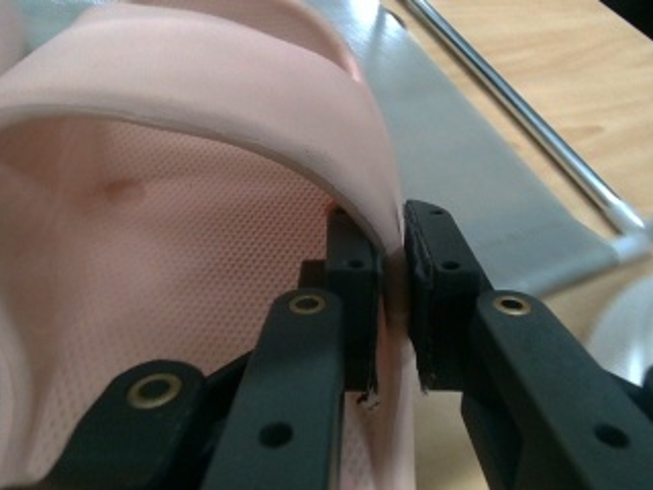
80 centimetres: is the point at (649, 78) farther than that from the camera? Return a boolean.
false

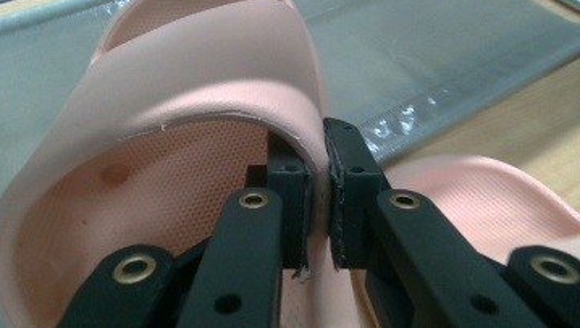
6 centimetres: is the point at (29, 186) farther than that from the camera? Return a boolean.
true

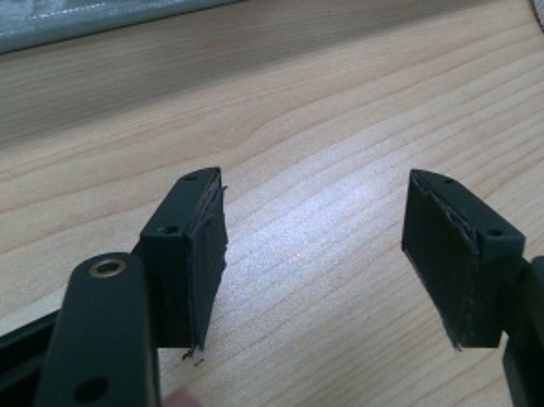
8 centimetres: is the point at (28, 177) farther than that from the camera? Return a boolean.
true

